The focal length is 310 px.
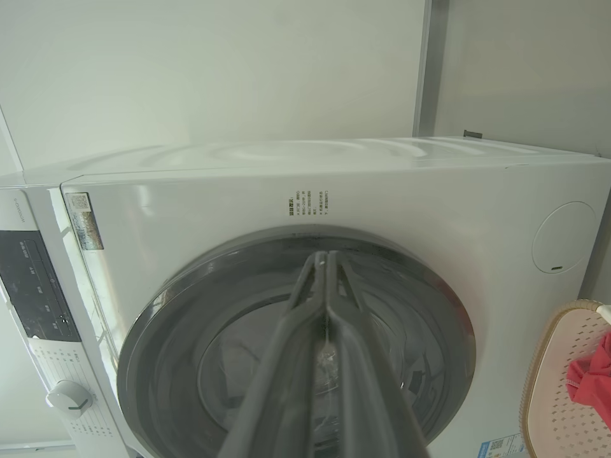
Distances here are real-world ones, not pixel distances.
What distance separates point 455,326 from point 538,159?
254 millimetres

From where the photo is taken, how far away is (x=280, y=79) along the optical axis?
33.88 inches

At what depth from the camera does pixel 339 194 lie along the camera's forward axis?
1.200 ft

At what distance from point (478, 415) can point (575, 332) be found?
0.792ft

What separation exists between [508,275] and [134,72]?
0.933 m

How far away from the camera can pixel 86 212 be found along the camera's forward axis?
0.359m

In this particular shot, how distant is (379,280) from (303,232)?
0.364 ft

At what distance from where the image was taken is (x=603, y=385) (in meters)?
0.322

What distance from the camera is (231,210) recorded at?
0.366 meters

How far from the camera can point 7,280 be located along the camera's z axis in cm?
44.1

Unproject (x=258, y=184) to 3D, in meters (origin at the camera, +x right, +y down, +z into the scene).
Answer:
(-0.050, -0.048, 0.360)

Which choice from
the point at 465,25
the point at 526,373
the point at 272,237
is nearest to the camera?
the point at 272,237

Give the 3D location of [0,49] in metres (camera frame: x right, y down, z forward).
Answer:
(-0.717, -0.423, 0.805)

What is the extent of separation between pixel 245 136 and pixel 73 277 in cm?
60.0

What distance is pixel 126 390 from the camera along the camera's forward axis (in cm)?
39.8

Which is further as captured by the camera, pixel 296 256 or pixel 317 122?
pixel 317 122

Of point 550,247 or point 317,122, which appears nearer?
point 550,247

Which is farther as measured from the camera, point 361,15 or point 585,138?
point 361,15

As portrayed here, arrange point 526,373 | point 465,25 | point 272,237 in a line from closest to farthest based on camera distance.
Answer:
point 272,237, point 526,373, point 465,25

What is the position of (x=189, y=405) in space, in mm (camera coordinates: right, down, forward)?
(-159, 244, 432)

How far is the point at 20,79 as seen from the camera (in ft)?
2.724

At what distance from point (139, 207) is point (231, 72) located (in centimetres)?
61.7

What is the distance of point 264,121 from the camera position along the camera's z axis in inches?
35.28
